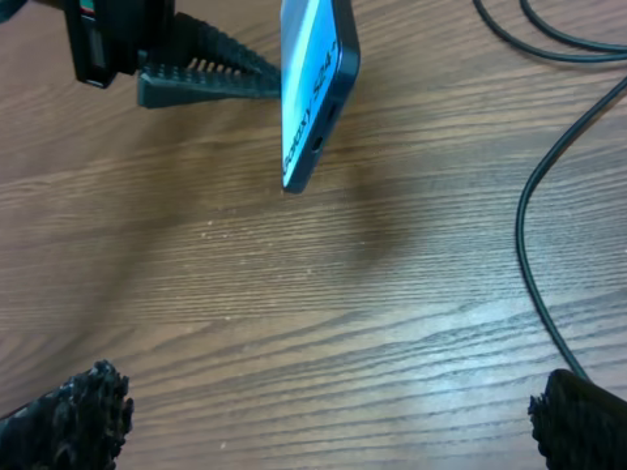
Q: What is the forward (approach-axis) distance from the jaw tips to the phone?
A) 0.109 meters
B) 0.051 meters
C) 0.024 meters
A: A
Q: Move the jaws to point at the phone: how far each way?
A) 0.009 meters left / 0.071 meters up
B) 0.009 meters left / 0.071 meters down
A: A
